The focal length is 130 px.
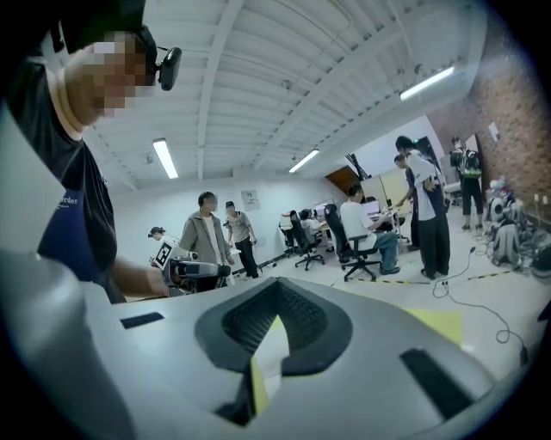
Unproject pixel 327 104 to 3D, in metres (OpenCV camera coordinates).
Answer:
(0.959, -2.126, 1.948)

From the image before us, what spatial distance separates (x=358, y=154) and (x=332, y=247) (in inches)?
198.41

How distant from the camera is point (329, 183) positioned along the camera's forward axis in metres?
5.79

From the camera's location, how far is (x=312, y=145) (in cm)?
353.7

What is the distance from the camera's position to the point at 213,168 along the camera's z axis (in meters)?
3.36

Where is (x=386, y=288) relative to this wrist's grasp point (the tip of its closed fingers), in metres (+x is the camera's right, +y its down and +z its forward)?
(1.286, 0.804, 1.024)

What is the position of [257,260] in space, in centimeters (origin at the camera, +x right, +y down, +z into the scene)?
(-53.9, 125.8, 344.2)

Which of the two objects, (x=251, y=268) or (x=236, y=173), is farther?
(x=236, y=173)

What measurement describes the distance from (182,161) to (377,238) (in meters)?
3.92

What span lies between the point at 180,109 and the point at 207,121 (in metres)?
0.53

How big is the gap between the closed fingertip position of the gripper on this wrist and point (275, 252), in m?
3.84

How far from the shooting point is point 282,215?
262.8 cm

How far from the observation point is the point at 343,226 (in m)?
1.68

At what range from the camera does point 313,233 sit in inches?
103.51

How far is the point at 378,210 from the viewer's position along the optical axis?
192.9 centimetres

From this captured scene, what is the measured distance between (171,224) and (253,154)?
2781mm

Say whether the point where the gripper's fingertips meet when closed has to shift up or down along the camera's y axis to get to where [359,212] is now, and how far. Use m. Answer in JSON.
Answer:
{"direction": "up", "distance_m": 0.085}

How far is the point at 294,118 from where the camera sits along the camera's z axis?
2043 mm

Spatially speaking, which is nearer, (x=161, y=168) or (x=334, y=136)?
(x=161, y=168)

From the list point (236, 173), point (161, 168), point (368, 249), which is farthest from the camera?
point (236, 173)

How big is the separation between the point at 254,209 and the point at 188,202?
178.9 centimetres

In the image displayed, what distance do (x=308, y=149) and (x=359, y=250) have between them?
3336mm

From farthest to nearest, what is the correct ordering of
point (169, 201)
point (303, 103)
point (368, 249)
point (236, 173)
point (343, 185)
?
point (343, 185) > point (236, 173) > point (169, 201) > point (303, 103) > point (368, 249)

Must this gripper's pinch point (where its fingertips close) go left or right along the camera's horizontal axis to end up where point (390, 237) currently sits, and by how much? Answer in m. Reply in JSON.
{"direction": "right", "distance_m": 1.457}

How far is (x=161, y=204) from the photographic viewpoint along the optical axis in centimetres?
264.0

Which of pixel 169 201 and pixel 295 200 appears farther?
pixel 295 200

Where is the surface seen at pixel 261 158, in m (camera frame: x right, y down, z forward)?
(-0.433, -1.525, 3.313)
